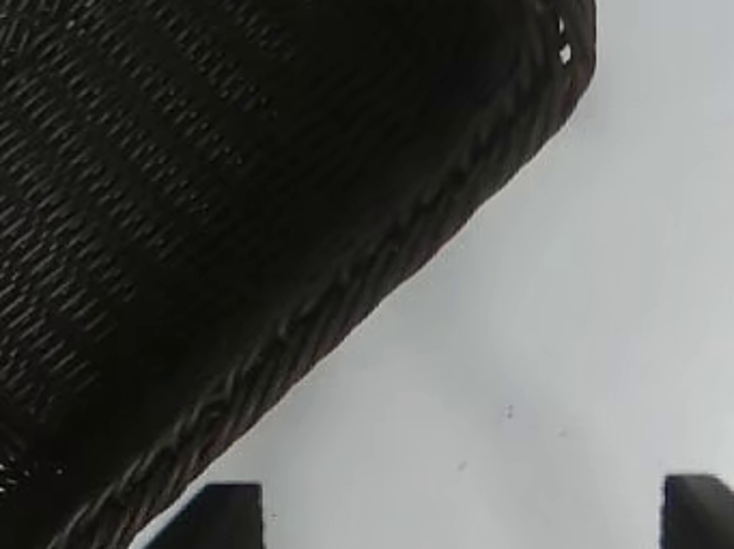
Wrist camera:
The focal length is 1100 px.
<question>From the camera, how far is point (519, 401)? A rough figure will do.</question>
<answer>334 millimetres or so.</answer>
<question>Taking depth into account, what's the distance between point (59, 205) and point (608, 407)? A rough figure will do.</question>
<answer>It's about 186 millimetres.</answer>
<question>How far is point (100, 388) from me, looking through this camera? A rough figure will do.</question>
<answer>Around 361 millimetres.</answer>
<question>Can you tell how far point (59, 205) is from the camera? A rough figure will do.</question>
<answer>364 millimetres.</answer>
<question>Out of point (328, 63) and point (584, 41), which one is the farther away?</question>
<answer>Point (328, 63) is deeper.</answer>
<question>what is distance of point (608, 407) to the camera
A rough figure will do.</question>
<answer>Depth: 327 millimetres.</answer>
<question>Tell me if point (483, 517) is nearer to the camera than 200 millimetres.</question>
<answer>No</answer>
